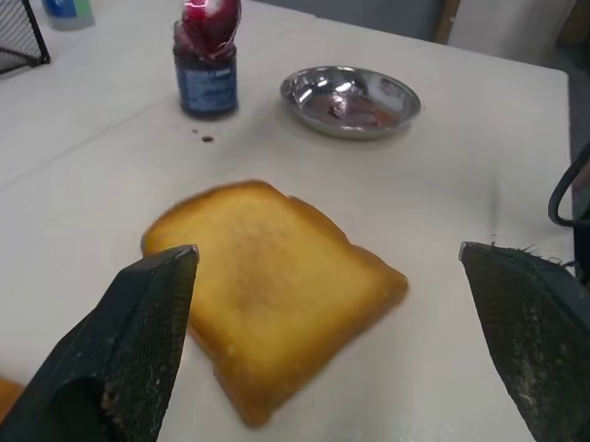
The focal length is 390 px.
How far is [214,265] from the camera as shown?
0.218 metres

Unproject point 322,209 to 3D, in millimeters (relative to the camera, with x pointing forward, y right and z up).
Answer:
(289, 20, 8)

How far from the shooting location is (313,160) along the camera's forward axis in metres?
0.336

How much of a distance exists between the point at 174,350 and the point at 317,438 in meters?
0.118

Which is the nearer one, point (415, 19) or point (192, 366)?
point (192, 366)

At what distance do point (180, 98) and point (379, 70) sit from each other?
0.269 meters

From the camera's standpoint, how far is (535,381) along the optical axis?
7.2 cm

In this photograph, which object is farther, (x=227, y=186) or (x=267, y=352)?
(x=227, y=186)

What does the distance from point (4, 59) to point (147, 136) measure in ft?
0.771

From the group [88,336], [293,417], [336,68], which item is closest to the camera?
[88,336]

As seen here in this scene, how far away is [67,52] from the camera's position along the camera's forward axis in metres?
0.462

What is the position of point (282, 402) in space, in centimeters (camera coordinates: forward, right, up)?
(17.6, -0.6, -8.3)

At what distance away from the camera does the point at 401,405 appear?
0.185 m

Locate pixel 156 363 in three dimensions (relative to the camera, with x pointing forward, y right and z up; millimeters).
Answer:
(73, -26, -27)

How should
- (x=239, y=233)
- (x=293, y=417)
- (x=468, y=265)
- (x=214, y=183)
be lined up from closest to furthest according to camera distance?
(x=468, y=265) → (x=293, y=417) → (x=239, y=233) → (x=214, y=183)

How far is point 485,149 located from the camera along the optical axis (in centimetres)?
37.5

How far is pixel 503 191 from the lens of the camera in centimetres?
32.5

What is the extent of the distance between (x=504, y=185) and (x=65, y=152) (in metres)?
0.370

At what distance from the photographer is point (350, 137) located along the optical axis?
1.192 feet

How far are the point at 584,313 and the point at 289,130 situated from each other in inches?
12.87

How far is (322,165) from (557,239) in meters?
0.189

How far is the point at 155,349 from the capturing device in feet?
0.239

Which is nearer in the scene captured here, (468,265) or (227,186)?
(468,265)
